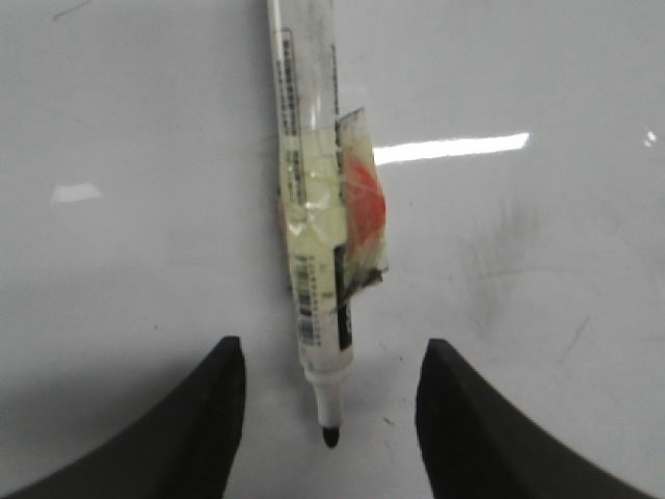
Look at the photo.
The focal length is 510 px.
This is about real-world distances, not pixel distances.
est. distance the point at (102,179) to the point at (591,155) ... 0.14 m
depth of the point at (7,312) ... 0.15 m
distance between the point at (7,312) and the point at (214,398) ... 0.10 m
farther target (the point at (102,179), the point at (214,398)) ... the point at (102,179)
